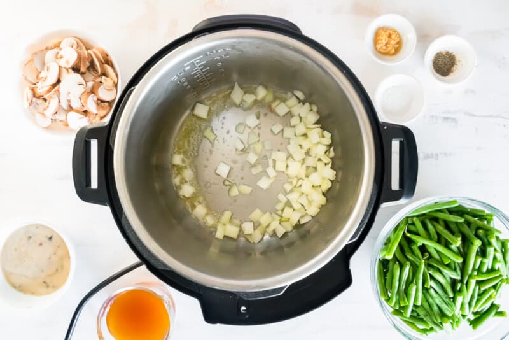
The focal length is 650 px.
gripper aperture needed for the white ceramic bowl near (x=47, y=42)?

about 11 cm

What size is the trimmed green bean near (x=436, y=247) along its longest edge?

about 6 cm

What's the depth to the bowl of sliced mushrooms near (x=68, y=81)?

about 70 cm

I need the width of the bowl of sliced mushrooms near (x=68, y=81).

about 11 cm

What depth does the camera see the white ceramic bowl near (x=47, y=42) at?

about 71 cm

